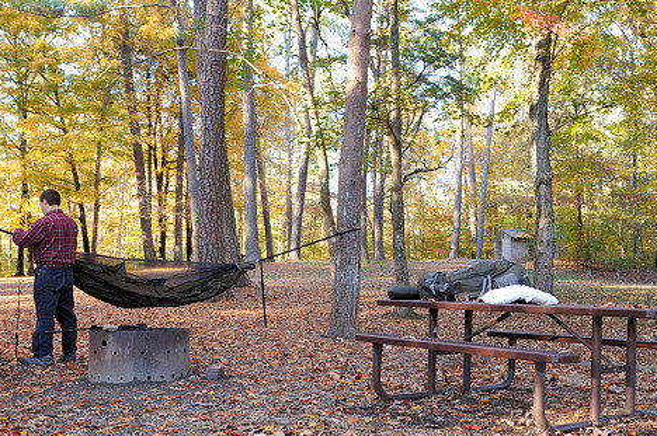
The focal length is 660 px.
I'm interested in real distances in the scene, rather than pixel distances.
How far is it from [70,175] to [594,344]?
18586mm

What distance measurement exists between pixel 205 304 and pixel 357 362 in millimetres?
4345

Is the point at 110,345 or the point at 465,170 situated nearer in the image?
the point at 110,345

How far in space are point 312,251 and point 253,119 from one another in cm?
1721

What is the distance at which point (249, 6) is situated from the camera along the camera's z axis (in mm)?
12796

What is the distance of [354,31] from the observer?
7.52 m

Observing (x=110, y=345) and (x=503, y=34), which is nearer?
(x=110, y=345)

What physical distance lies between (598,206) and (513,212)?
192 inches

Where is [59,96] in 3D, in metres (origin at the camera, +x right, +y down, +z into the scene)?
(-7.09, -3.20, 18.84)

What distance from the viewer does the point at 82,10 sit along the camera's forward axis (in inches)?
684

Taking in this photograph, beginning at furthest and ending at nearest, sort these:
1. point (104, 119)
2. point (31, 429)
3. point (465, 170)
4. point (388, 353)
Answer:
point (465, 170) > point (104, 119) > point (388, 353) > point (31, 429)

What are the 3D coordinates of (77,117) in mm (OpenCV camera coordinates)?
(-6681, -2674, 18959)

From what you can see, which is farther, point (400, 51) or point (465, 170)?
point (465, 170)

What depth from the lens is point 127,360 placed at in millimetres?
5512

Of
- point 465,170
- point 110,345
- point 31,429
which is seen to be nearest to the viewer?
point 31,429

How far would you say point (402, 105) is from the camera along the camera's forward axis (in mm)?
11095

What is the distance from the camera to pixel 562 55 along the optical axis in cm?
1008

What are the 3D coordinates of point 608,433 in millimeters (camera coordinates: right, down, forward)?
(1744, 1347, 3842)

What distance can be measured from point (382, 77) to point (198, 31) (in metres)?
3.07

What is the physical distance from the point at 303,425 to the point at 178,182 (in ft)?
56.6

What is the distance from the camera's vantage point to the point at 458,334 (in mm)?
7955

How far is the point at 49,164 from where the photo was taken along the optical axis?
18682 mm

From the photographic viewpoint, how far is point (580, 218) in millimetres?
24296
